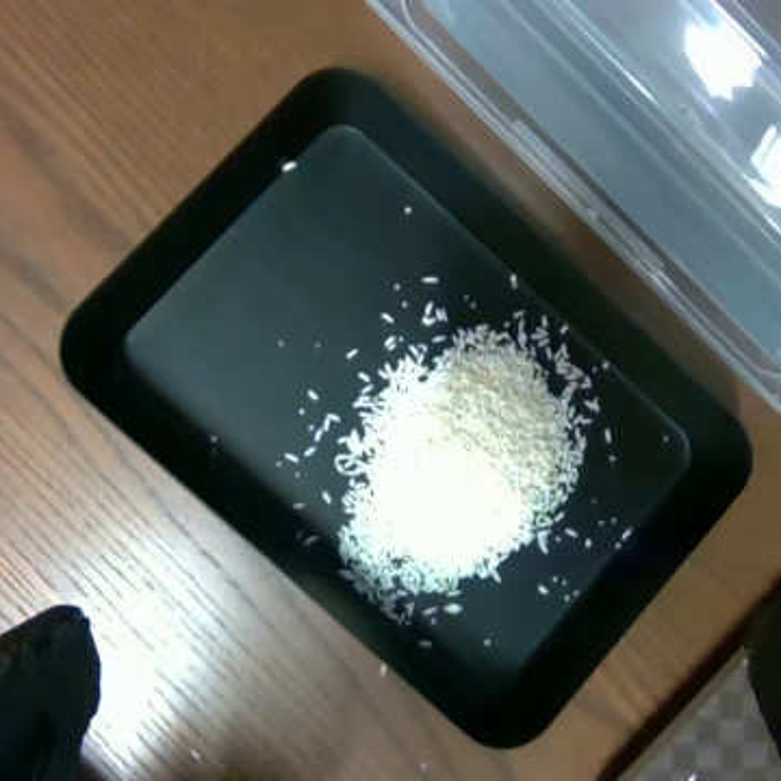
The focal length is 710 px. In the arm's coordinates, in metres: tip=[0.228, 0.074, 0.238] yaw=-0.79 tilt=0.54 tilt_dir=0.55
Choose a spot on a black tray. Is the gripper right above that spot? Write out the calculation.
Black tray: at (339, 213)
Where the gripper would land: (349, 495)
Error right in the picture ≈ -0.007 m
Error up in the picture ≈ 0.138 m
Picture right, in the arm's axes = (cos(yaw), sin(yaw)) = (cos(-0.79), sin(-0.79)) = (0.704, -0.710)
Picture up, in the arm's axes = (-sin(yaw), cos(yaw)) = (0.710, 0.704)
Move = error right × picture right + error up × picture up = -0.007 × (0.704, -0.710) + 0.138 × (0.710, 0.704) = (0.093, 0.102) m
Goal = tip + move = (0.228, 0.074) + (0.093, 0.102) = (0.321, 0.176) m
Distance to move = √(0.093² + 0.102²) = 0.138 m
Lined up (within 0.02 m)? 0.138 ≥ 0.02, so no
